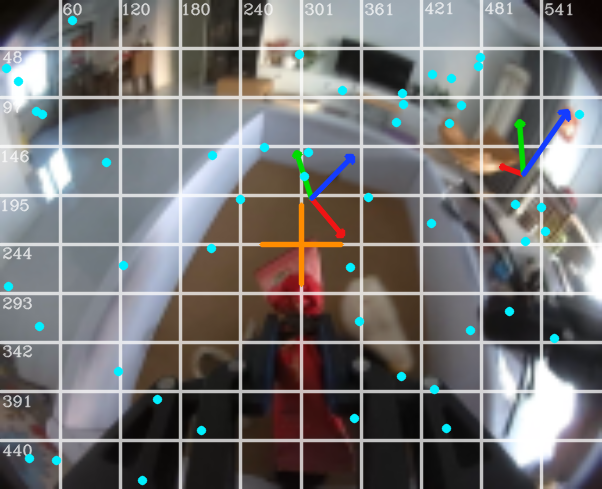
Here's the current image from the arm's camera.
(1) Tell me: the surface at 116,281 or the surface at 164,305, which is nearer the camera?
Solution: The surface at 116,281
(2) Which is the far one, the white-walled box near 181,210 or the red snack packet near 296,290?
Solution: The white-walled box
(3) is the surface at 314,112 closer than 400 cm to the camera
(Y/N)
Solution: Y
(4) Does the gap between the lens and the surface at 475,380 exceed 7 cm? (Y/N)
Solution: Y
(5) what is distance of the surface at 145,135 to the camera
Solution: Approximately 147.9 cm
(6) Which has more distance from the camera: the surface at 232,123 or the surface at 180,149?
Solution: The surface at 232,123
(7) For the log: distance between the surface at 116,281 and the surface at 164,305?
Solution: Approximately 8.8 cm
